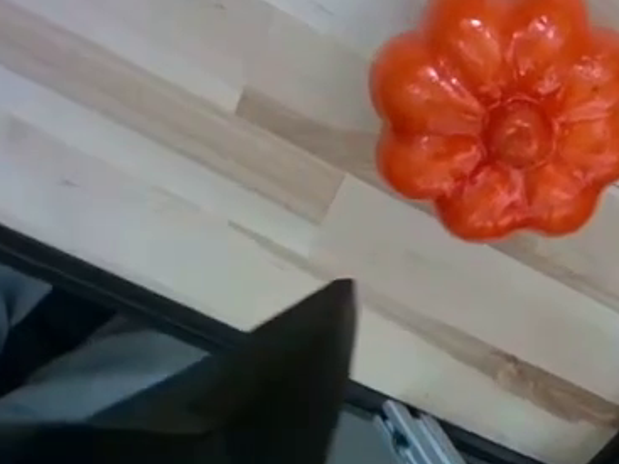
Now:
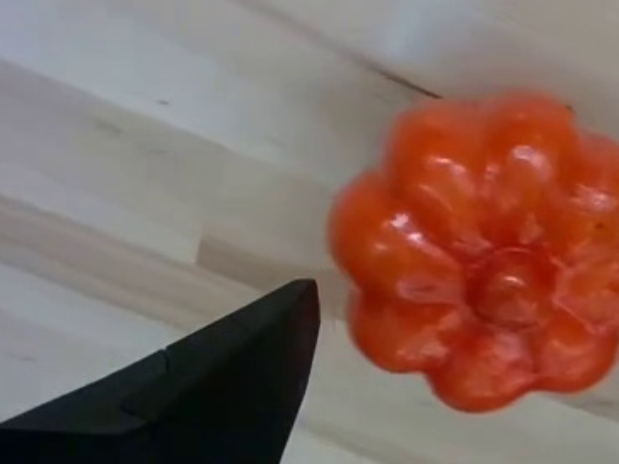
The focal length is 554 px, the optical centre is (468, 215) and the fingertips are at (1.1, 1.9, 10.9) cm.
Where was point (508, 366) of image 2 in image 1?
[505, 206]
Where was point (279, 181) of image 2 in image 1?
[322, 46]
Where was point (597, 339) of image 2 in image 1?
[581, 188]
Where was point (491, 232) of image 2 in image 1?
[509, 84]
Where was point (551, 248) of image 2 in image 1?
[555, 102]
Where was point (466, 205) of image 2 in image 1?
[490, 60]
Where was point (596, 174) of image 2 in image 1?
[598, 50]
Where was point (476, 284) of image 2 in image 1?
[491, 126]
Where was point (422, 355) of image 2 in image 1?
[436, 185]
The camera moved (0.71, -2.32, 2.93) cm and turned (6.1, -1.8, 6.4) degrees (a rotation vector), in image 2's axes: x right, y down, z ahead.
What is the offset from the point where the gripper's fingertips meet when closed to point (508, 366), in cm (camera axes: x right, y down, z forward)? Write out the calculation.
In image 1: (505, 206)
Lens distortion: small
With the camera's turn undone = (505, 206) rotated by (-6.1, 1.8, -6.4) degrees = (525, 260)
Shift in y = 260 - 366 = -106 px
Pixels from centre = 260 - 215 = 45 px
Depth = (focal length · move down - pixels from centre · move ahead) / shift = (554 · (-2.32) - 45 · 2.93) / (-106) = (-1285.28 - 131.85) / (-106) = -1417.13 / (-106) = 13.4 cm
Right of the camera = (x - centre x) · depth / focal length = (508 - 468) · 13.4 / 554 = 1.0 cm
Down from the camera = (y - centre y) · depth / focal length = (366 - 215) · 13.4 / 554 = 3.7 cm
Offset = (right, down, depth) - fingertips = (1.0, 3.7, 13.4) - (1.1, 1.9, 10.9) = (-0.1, 1.8, 2.5) cm
If I closed now, would that point be between the fingertips? no
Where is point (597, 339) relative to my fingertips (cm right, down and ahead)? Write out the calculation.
In image 1: (581, 188)
Lens distortion: small
With the camera's turn undone = (581, 188) rotated by (-6.1, 1.8, -6.4) degrees = (599, 233)
Shift in y = 233 - 339 = -106 px
Pixels from centre = 233 - 215 = 18 px
Depth = (focal length · move down - pixels from centre · move ahead) / shift = (554 · (-2.32) - 18 · 2.93) / (-106) = (-1285.28 - 52.74) / (-106) = -1338.02 / (-106) = 12.6 cm
Right of the camera = (x - centre x) · depth / focal length = (597 - 468) · 12.6 / 554 = 2.9 cm
Down from the camera = (y - centre y) · depth / focal length = (339 - 215) · 12.6 / 554 = 2.8 cm
Offset = (right, down, depth) - fingertips = (2.9, 2.8, 12.6) - (1.1, 1.9, 10.9) = (1.8, 0.9, 1.7) cm
If I closed now, would that point be between the fingertips? maybe
